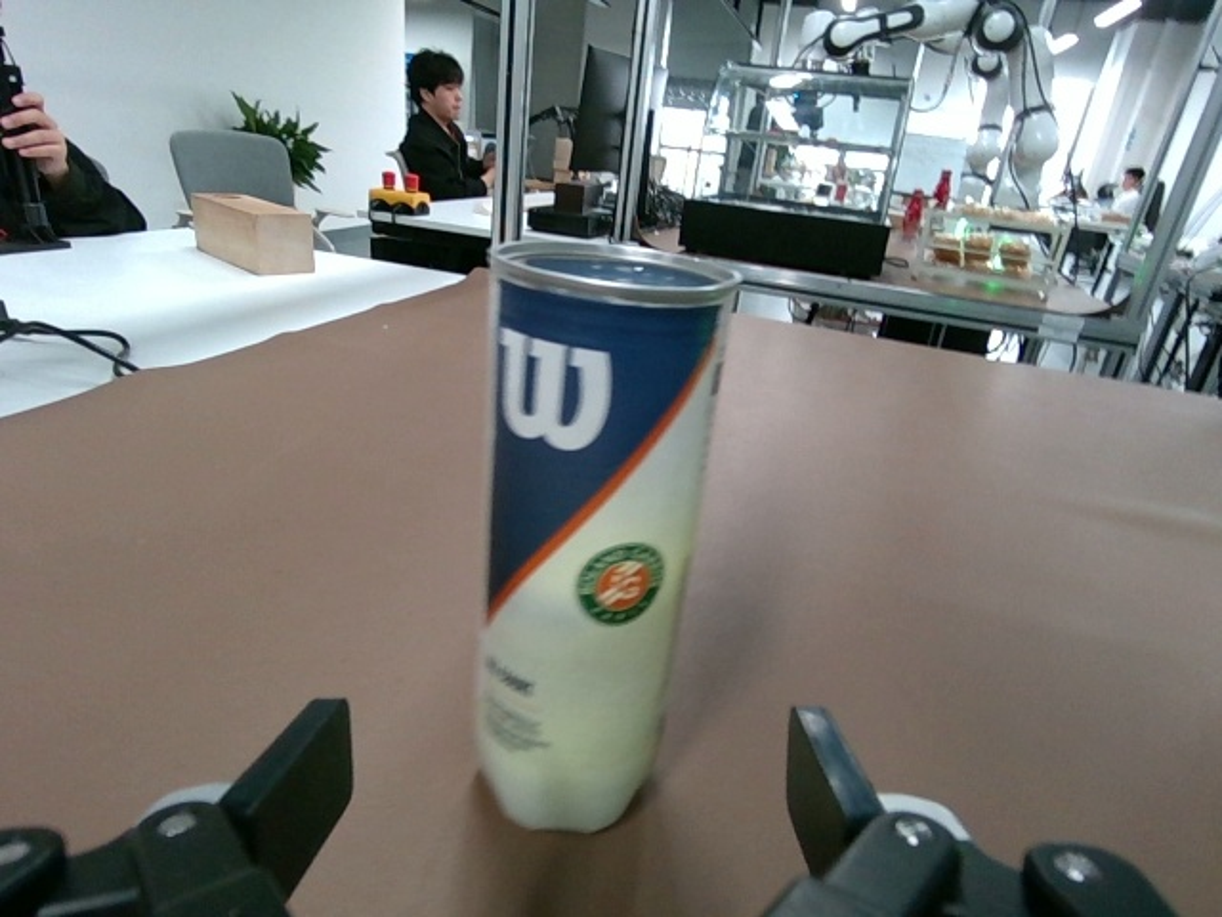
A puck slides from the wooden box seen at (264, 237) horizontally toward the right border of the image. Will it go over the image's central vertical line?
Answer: Yes
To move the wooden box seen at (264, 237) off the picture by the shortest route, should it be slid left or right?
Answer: Left
